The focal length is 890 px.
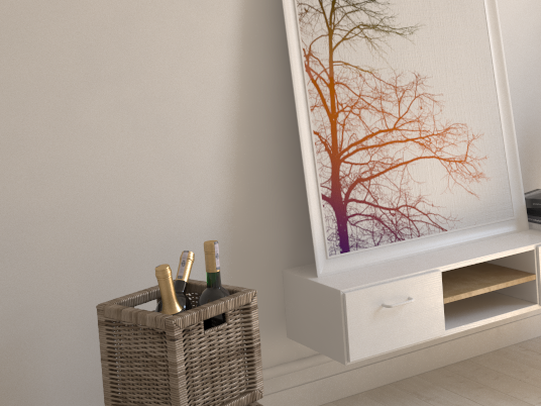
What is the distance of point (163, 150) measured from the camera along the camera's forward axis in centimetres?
255

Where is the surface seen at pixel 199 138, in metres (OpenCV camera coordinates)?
(-0.21, -0.19, 2.60)

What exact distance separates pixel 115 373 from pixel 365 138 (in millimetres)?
1039

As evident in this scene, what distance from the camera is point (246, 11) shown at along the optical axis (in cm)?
263

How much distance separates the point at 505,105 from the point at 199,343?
1464 millimetres

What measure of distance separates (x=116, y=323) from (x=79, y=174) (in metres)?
0.47

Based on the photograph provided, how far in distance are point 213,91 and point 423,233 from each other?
0.82 m

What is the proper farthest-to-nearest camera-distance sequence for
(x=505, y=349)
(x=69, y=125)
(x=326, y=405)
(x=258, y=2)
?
(x=505, y=349) → (x=326, y=405) → (x=258, y=2) → (x=69, y=125)

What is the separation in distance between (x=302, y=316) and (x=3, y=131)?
1013mm

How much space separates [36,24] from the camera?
7.67 ft

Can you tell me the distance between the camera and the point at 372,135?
276 centimetres

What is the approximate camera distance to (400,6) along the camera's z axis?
281 centimetres

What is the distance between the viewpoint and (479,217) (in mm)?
2956

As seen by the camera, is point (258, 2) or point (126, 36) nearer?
point (126, 36)

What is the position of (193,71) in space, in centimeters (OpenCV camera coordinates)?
(-22, -38, 256)

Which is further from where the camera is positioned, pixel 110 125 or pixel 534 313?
pixel 534 313

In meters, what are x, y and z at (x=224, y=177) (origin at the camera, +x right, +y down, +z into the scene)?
(-0.13, -0.08, 2.65)

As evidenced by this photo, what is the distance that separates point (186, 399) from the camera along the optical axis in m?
2.07

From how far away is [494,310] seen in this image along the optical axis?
2843 millimetres

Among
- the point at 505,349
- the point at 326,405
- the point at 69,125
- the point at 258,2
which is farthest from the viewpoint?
the point at 505,349

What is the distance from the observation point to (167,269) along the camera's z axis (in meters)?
2.08

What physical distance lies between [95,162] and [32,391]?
2.03 feet
